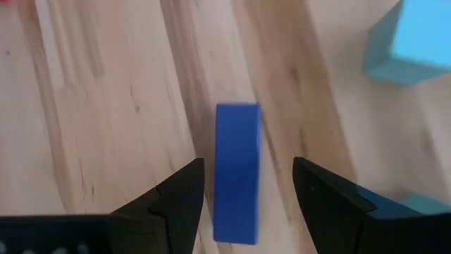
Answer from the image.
the purple bar block at 236,176 depth (from camera):
0.123 meters
tool-frame planar TCP move to the purple bar block at 236,176:
left: 0.007 meters and down: 0.012 meters
